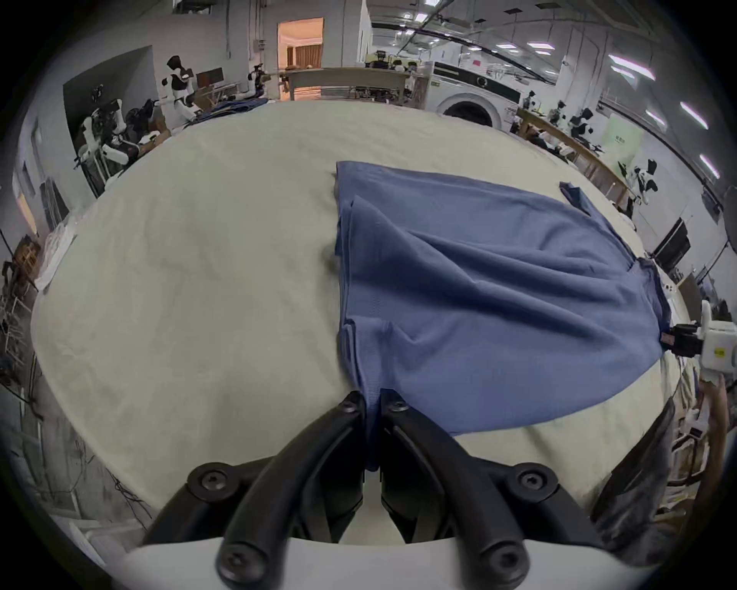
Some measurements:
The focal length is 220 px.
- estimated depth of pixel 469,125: 58.5 centimetres
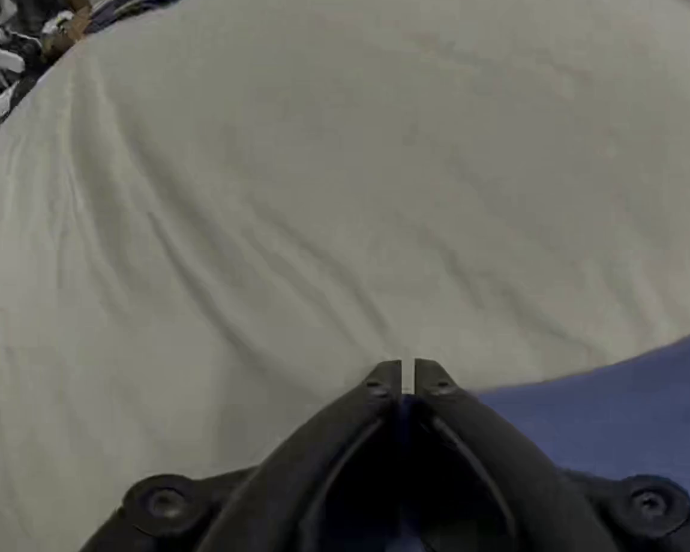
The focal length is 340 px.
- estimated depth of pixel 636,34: 22.9 centimetres
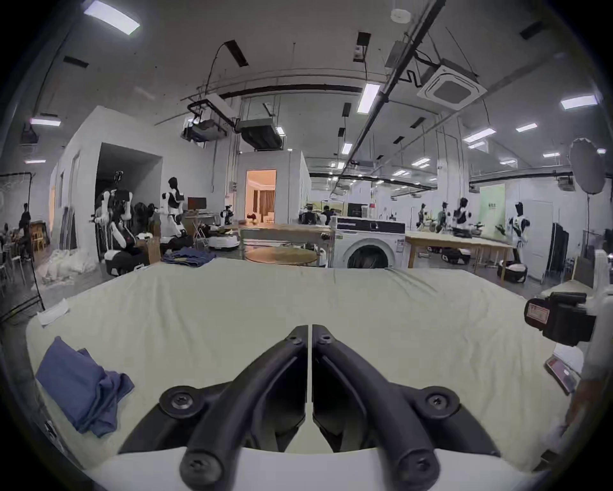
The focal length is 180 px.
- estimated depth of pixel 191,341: 32.3 centimetres
